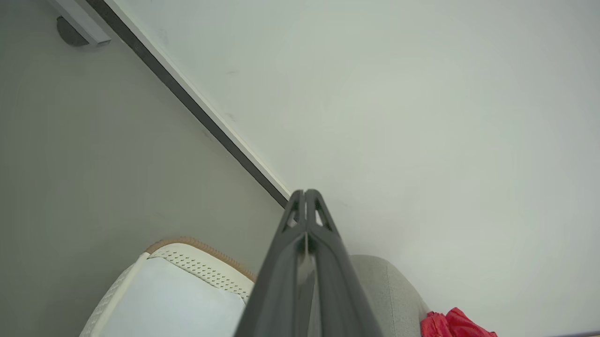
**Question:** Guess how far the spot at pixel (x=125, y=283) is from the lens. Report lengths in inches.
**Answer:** approximately 10.9 inches

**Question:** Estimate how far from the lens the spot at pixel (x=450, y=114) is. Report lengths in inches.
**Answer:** approximately 23.4 inches

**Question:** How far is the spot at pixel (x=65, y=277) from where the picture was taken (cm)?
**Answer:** approximately 35.4 centimeters

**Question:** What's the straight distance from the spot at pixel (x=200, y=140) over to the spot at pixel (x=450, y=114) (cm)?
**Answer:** approximately 71.3 centimeters

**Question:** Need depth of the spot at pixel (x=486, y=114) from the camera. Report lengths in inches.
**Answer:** approximately 22.7 inches

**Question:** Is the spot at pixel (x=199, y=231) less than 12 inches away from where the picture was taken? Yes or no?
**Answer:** no

